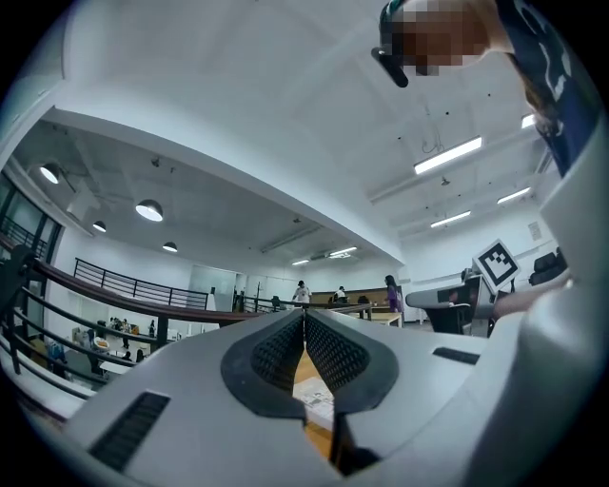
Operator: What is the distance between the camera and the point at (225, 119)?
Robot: The depth is 1.155 metres.
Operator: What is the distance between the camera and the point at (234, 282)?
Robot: The depth is 6.774 metres.
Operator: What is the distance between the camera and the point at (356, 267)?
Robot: The depth is 5.951 metres.
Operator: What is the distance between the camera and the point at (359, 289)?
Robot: The depth is 5.613 metres.
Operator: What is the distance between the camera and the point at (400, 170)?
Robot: The depth is 2.707 metres.
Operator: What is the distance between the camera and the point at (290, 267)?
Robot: The depth is 7.555 metres.
